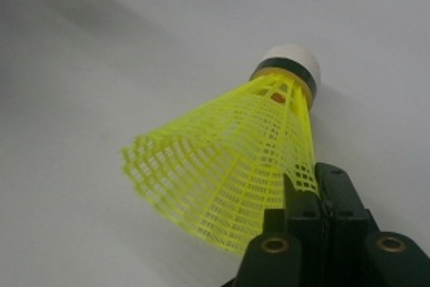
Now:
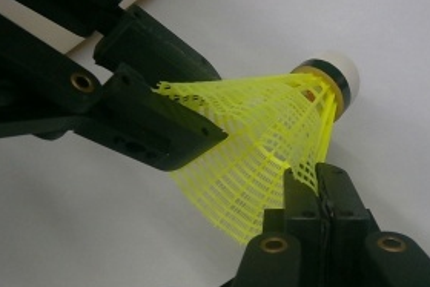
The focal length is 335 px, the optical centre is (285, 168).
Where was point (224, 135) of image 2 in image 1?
moved
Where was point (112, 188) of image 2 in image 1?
[18, 54]
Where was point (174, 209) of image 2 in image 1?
[77, 66]
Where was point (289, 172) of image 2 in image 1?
moved
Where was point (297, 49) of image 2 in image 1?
out of view
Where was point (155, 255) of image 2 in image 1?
[57, 102]
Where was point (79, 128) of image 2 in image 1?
moved
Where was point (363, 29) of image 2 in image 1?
out of view
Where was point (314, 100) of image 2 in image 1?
moved
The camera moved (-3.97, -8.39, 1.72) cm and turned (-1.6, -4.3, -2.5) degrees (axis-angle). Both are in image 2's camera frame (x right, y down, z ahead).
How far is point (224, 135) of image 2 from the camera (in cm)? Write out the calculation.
In image 1: it moved, so can't triangulate
Depth ~ 9.1 cm
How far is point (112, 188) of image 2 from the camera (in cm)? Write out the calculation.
In image 1: (18, 54)
Lens distortion: small
Without the rotation = (18, 54) rotated by (1.6, 4.3, 2.5) degrees = (60, 39)
Shift in y = 39 - 188 = -149 px
Pixels from centre = 39 - 168 = -129 px
Depth = (focal length * move down - pixels from centre * move ahead) / shift = (335 * (-8.39) - (-129) * 1.72) / (-149) = (-2810.65 - (-221.88)) / (-149) = -2588.77 / (-149) = 17.4 cm
